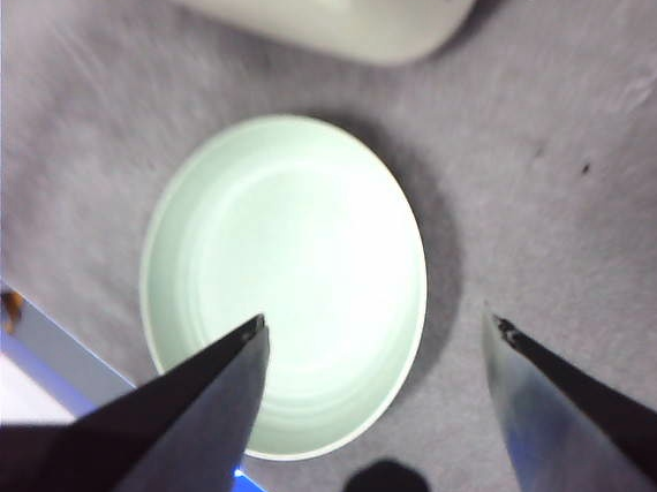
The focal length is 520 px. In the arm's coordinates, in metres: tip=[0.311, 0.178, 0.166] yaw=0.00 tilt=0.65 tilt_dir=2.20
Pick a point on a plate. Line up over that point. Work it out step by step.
Plate: at (289, 242)
Going straight down, the gripper lands at: (496, 315)
Gap right in the image ~ -0.129 m
Gap up in the image ~ 0.044 m
Image right, in the arm's axes = (cos(yaw), sin(yaw)) = (cos(0.00), sin(0.00)) = (1.000, 0.000)
Image up, in the arm's axes = (-sin(yaw), cos(yaw)) = (0.000, 1.000)
Move = gap right * image right + gap up * image up = -0.129 * (1.000, 0.000) + 0.044 * (0.000, 1.000) = (-0.129, 0.044) m
Target = tip + move = (0.311, 0.178) + (-0.129, 0.044) = (0.182, 0.222) m
Length of the move = sqrt((-0.129)**2 + 0.044**2) = 0.136 m
Lined up to begin with (within 0.02 m)? 0.136 >= 0.02, so no
